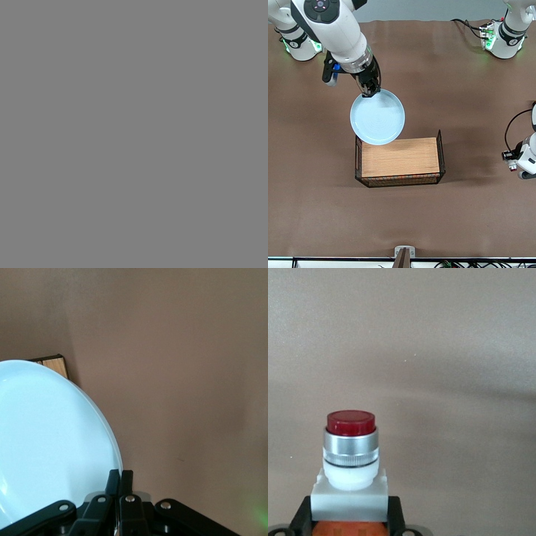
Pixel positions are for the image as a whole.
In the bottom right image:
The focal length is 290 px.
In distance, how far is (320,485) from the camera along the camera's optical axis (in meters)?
0.136

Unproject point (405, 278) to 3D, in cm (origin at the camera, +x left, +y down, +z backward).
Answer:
(-0.2, -10.2, -24.0)

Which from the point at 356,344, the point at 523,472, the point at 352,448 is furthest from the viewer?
the point at 523,472

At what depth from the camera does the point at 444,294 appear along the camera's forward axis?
9.71 inches

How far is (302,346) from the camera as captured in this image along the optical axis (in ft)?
0.784

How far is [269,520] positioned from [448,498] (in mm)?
181

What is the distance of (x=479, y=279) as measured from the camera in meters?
0.248

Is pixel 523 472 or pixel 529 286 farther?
pixel 523 472

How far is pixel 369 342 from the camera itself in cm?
24.6

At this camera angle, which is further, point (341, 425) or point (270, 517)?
point (270, 517)

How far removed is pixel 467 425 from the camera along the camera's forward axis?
0.273 metres

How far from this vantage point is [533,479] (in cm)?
29.4

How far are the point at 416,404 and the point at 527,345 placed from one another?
0.109 metres

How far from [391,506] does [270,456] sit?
0.530 ft

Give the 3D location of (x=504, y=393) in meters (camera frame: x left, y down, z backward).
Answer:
(-0.092, -0.007, -0.271)

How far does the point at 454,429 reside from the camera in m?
0.272

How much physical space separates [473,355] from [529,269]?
8.1 centimetres
